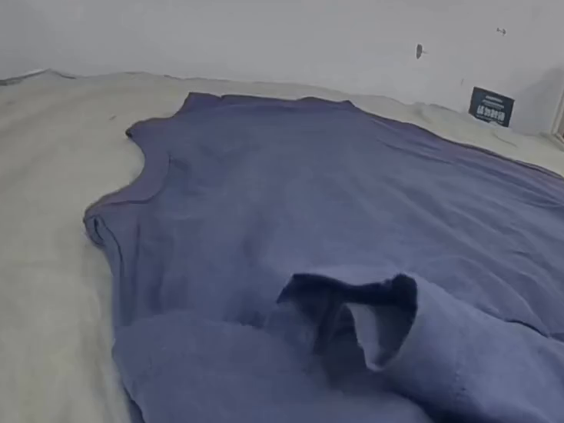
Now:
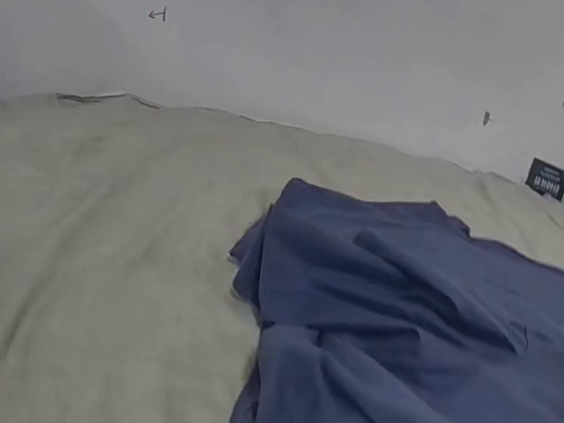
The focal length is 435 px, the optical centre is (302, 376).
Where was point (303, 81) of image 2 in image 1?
[225, 35]
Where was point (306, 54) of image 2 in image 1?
[225, 7]
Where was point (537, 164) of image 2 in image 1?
[478, 93]
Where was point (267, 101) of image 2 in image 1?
[191, 59]
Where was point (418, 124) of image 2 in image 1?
[349, 64]
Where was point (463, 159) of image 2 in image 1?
[400, 94]
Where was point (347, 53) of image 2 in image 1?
[267, 1]
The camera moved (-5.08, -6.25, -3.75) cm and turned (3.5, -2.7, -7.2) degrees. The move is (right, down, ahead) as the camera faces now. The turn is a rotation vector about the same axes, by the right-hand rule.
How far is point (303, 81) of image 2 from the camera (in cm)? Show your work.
Match in image 1: (225, 35)
Lens distortion: too large to triangulate
Depth ≈ 100.2 cm
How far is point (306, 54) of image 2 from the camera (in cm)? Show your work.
Match in image 1: (225, 7)
Lens distortion: too large to triangulate
Depth ≈ 95.2 cm
